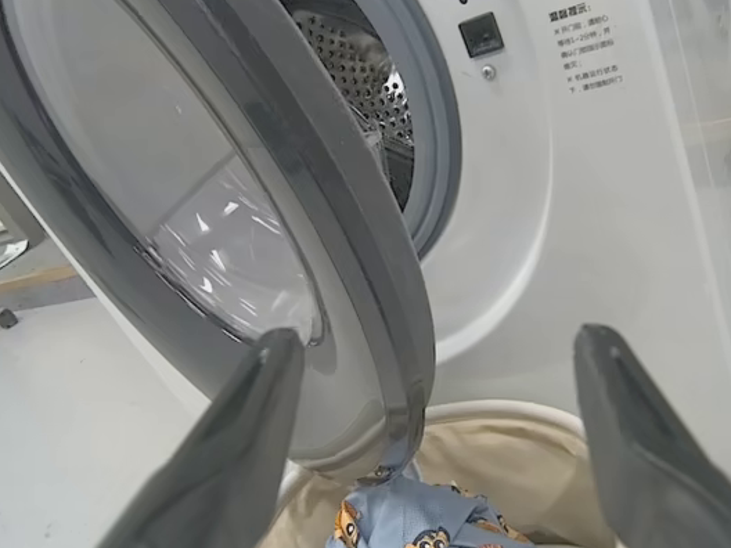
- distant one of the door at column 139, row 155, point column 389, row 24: The door at column 139, row 155
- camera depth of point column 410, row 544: 45.5 cm
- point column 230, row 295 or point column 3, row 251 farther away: Point column 3, row 251
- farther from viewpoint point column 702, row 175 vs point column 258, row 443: Point column 702, row 175
